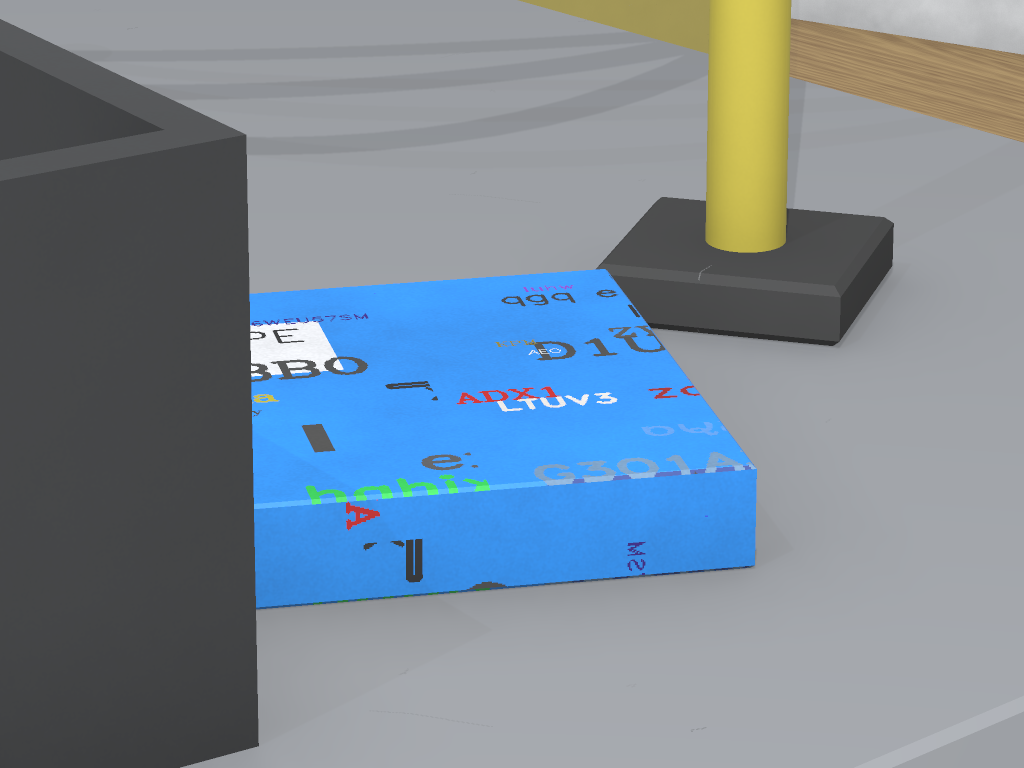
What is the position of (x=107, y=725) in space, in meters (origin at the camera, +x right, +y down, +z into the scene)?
(-0.074, 0.063, 0.822)

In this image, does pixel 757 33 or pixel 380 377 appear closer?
pixel 380 377

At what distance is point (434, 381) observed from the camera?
3.162 feet

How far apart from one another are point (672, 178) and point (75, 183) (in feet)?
1.348

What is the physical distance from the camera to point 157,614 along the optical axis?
82.1 centimetres

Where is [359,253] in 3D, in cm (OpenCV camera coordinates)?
(-3.8, -3.3, 111.8)

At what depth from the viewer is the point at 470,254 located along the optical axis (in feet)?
3.667

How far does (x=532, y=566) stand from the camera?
91.4 centimetres

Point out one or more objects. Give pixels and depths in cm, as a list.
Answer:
- box (480,443): 92.9 cm

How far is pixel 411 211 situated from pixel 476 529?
25.4cm

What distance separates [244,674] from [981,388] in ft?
0.830

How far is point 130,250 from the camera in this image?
795 mm

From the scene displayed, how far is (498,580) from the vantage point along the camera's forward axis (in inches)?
35.94

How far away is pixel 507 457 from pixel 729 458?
46 mm

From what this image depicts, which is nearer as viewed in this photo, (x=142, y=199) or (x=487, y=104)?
(x=142, y=199)

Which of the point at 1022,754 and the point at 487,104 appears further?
the point at 487,104

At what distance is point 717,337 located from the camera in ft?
3.476

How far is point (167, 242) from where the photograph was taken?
79.9cm
